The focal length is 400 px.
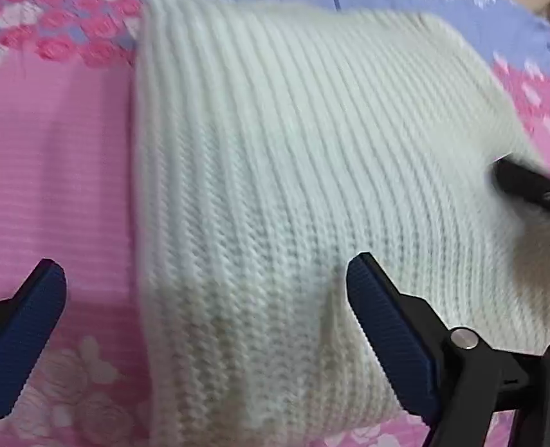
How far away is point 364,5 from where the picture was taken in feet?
1.33

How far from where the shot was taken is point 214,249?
13.3 cm

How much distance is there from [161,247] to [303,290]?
0.05m

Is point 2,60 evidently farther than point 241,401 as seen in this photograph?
Yes

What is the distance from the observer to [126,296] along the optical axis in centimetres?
15.4

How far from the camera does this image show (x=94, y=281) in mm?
152

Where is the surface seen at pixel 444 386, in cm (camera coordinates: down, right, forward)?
(3.5, 3.6, 7.4)

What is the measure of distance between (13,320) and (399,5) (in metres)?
0.51

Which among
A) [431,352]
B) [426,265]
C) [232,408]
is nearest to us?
[431,352]

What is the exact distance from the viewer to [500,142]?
18.9 cm

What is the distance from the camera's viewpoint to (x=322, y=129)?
16.8 centimetres

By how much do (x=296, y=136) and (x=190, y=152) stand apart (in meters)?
0.04

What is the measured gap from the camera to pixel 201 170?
0.483 feet

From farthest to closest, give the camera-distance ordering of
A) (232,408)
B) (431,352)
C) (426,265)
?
(426,265), (232,408), (431,352)

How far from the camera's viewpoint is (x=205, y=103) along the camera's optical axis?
0.16m

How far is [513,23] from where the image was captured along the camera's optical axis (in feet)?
1.59

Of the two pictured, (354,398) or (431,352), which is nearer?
(431,352)

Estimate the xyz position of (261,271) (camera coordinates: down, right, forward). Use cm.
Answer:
(1.6, -0.4, 13.2)

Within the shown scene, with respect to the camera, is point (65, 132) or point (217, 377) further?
point (65, 132)

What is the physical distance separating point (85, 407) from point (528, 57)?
636mm

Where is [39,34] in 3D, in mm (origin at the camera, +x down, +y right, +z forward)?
(-121, -152, 205)

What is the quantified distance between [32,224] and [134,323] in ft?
0.21

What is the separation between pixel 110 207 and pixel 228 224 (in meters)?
0.07
